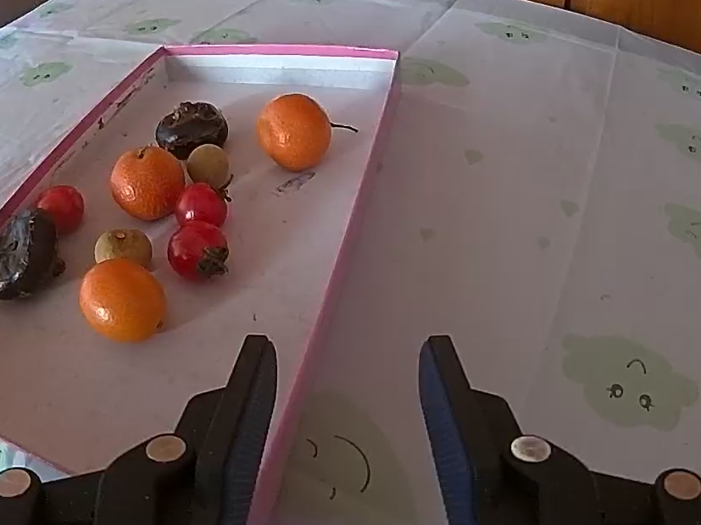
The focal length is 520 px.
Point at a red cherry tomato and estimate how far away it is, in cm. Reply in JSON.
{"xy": [199, 248], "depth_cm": 22.6}
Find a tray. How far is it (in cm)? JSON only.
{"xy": [63, 394], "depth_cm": 19.1}
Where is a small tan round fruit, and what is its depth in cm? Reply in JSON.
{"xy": [114, 245], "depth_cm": 22.1}
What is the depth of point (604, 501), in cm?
6.7
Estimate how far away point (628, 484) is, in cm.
7.0
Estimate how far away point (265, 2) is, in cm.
49.8
